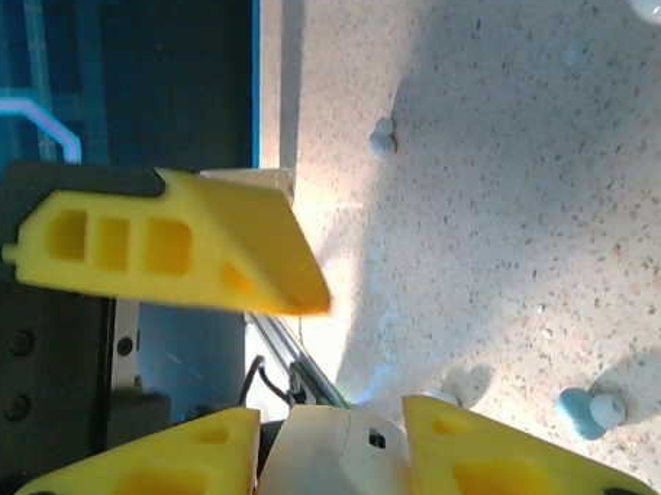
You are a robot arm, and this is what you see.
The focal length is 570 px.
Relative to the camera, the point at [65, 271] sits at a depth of 4 in.
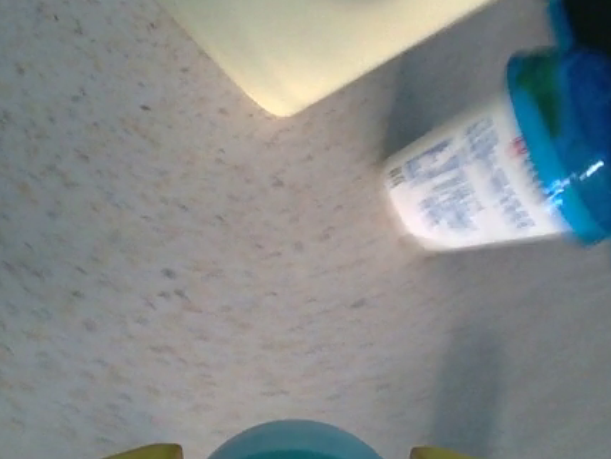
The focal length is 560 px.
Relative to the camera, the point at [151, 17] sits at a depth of 10 in.
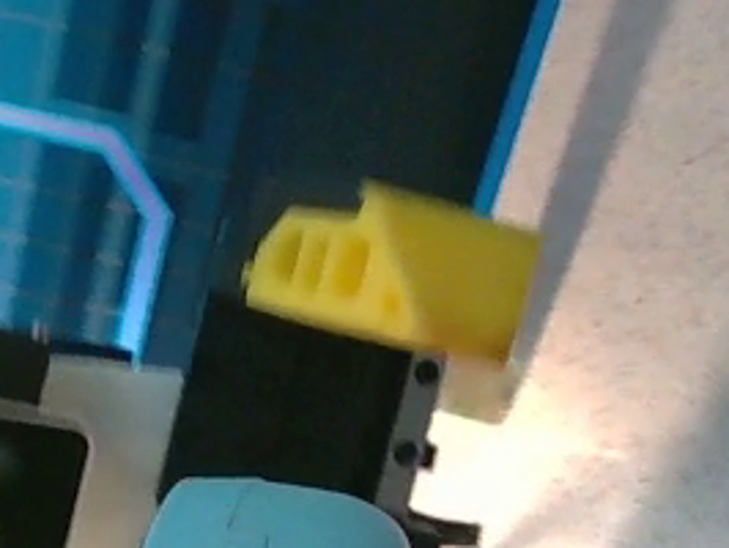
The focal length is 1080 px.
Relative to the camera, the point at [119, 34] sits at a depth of 28 in.
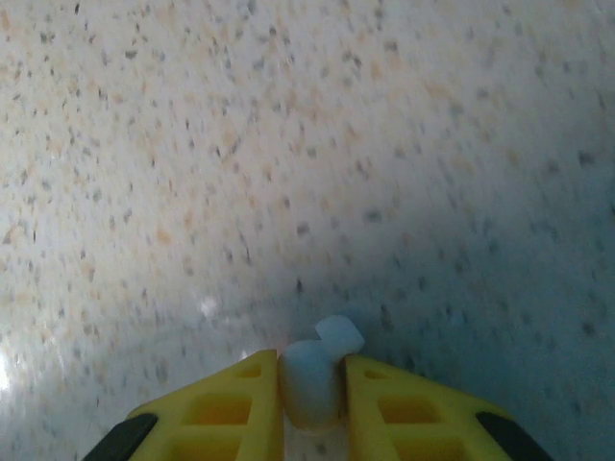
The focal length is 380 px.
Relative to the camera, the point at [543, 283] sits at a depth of 3 in.
